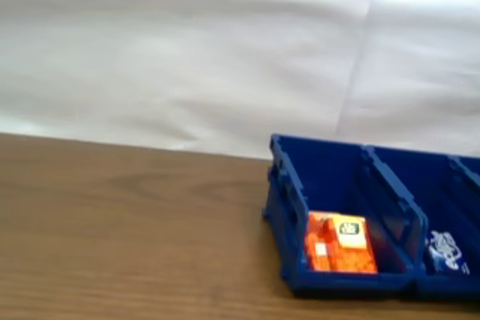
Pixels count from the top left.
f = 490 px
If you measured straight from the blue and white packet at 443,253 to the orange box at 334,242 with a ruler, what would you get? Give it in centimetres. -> About 11cm, straight-line.
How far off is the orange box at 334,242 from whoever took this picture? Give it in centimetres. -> The depth is 41cm.
